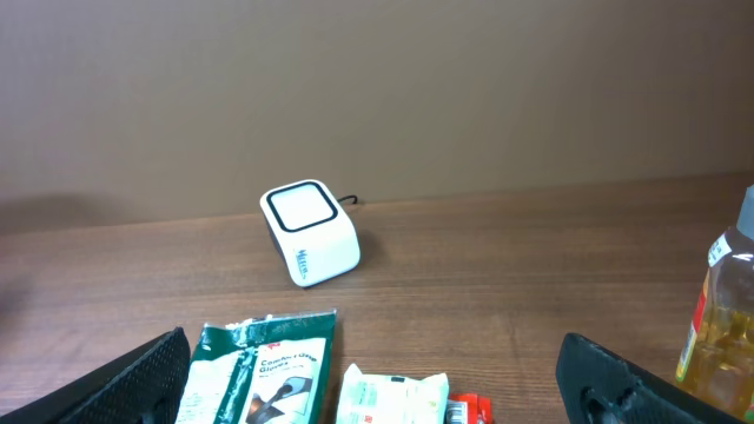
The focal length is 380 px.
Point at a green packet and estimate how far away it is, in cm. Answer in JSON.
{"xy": [260, 360], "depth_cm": 32.9}
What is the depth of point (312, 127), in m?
0.595
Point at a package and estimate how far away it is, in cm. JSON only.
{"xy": [383, 399], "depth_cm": 26.8}
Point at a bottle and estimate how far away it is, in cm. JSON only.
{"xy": [715, 364], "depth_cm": 22.3}
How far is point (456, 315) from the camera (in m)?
0.373
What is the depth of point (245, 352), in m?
0.344
